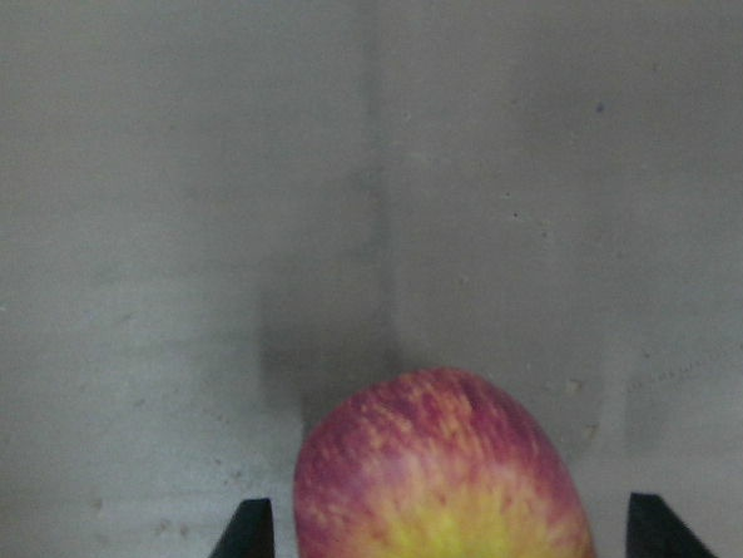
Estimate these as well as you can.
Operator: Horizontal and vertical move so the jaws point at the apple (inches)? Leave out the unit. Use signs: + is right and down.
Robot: (-0.2, -1.1)
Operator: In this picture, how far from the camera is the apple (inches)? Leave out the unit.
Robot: 4.1
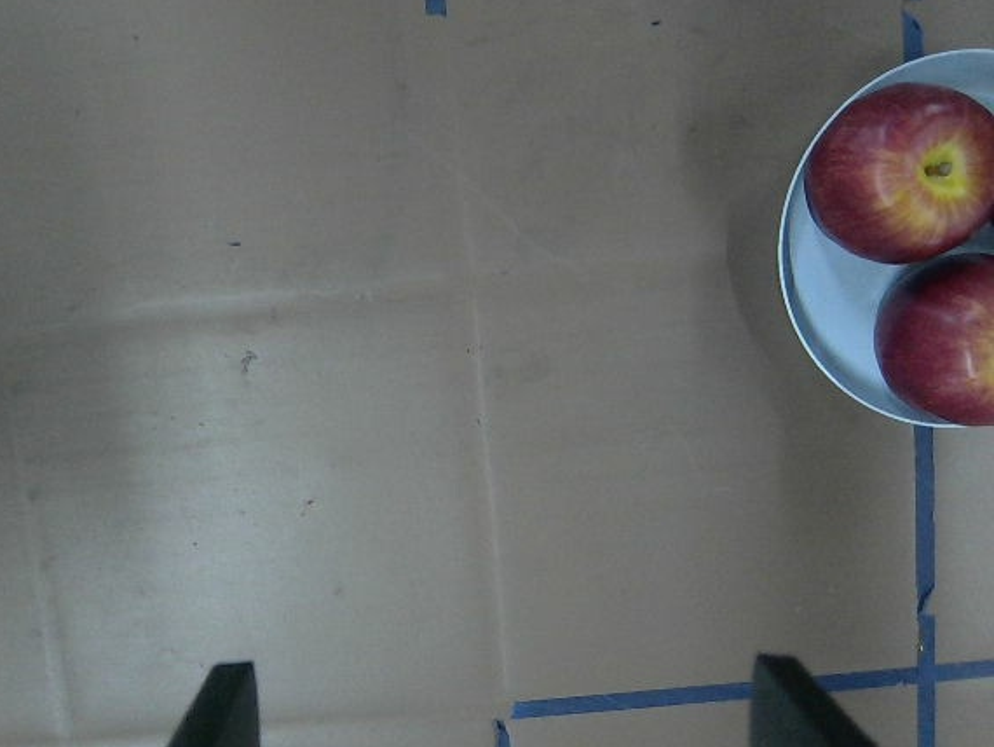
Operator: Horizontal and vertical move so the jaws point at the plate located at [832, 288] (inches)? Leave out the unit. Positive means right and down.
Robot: (+7.2, -3.2)
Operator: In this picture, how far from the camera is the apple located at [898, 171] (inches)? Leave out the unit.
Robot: 13.4
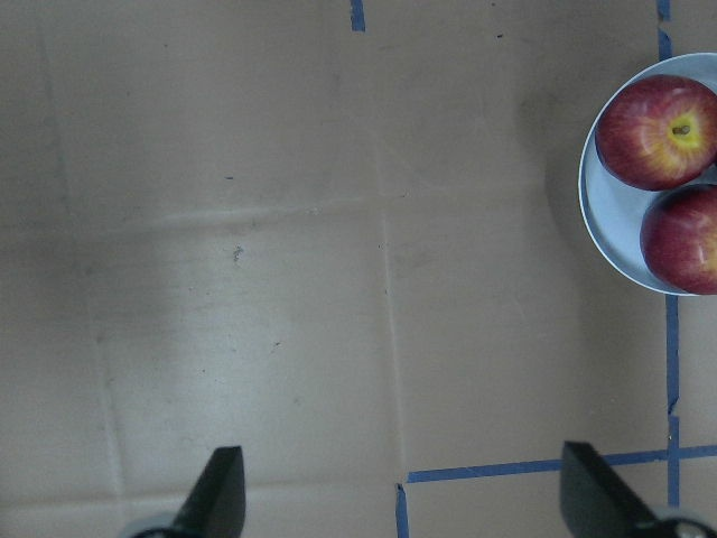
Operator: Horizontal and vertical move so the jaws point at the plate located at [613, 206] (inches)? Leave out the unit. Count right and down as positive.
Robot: (+7.3, -3.2)
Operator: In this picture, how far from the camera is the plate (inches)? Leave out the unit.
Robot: 16.1
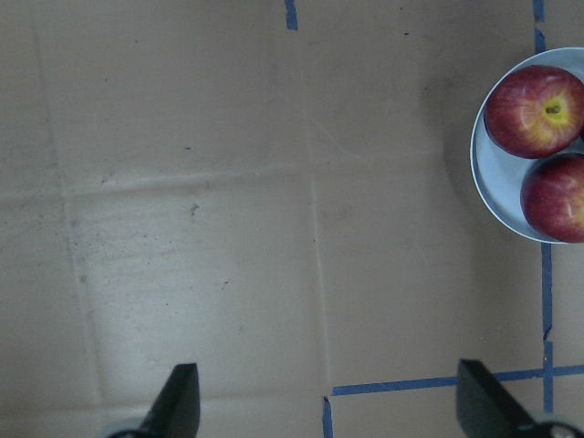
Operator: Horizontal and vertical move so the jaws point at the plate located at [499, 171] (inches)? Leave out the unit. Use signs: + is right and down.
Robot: (+7.3, -3.1)
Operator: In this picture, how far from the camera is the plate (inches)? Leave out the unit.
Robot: 16.2
